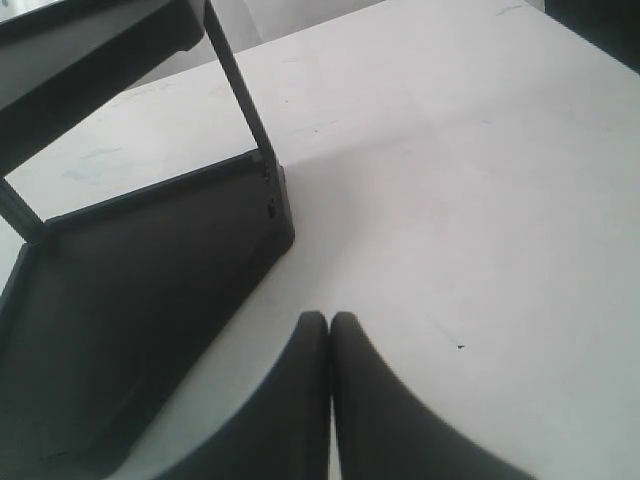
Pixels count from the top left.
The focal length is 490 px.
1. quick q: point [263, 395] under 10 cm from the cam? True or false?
true
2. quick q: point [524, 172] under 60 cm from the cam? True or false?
true
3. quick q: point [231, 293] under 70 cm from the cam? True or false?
true
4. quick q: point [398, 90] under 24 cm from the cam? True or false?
false
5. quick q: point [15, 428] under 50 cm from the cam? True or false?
true
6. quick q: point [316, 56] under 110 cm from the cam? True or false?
true
